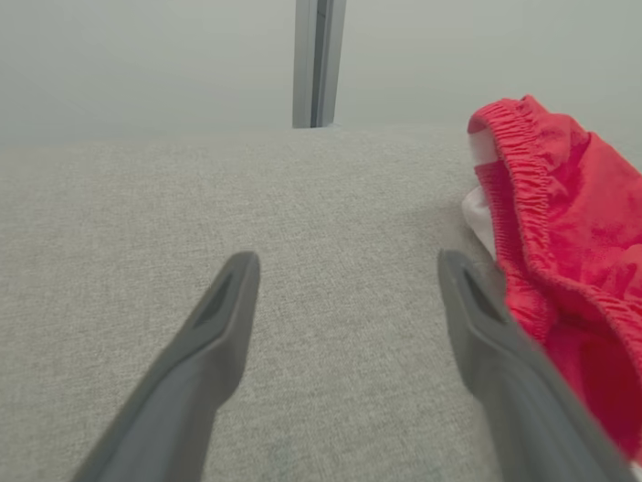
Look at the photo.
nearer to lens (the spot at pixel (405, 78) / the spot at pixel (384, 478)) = the spot at pixel (384, 478)
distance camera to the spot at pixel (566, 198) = 8.0 inches
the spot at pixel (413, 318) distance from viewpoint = 7.8 inches
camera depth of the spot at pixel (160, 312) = 7.7 inches
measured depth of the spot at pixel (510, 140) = 7.8 inches
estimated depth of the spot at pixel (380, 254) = 9.2 inches
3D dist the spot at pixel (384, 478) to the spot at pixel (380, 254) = 4.3 inches
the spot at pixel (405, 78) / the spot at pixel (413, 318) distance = 22.8 inches
